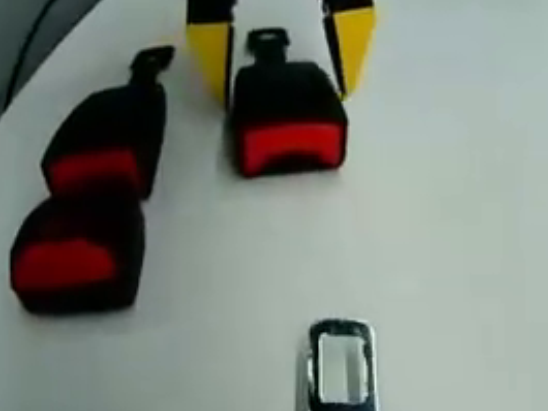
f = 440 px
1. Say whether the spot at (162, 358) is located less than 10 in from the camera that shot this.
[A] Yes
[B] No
[A]
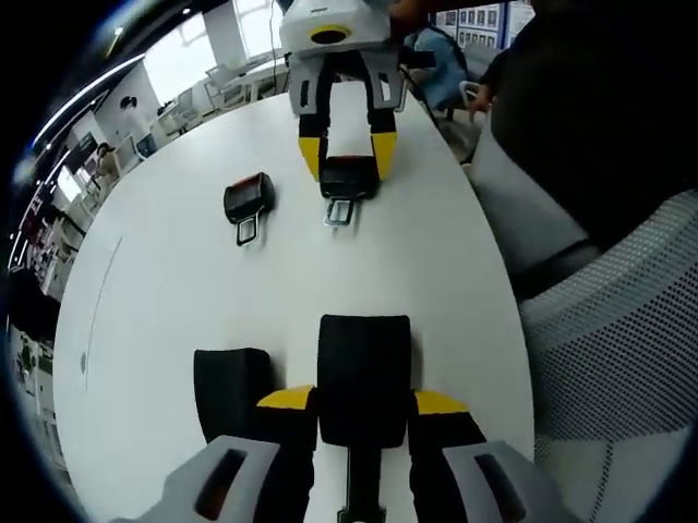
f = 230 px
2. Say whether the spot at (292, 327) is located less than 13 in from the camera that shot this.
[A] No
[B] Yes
[B]
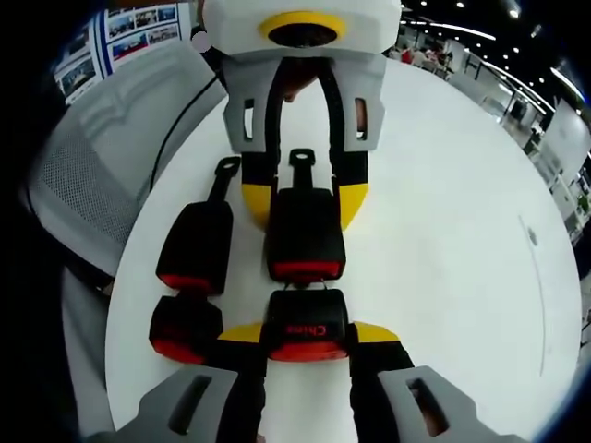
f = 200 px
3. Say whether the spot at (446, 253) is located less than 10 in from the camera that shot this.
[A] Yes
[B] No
[A]
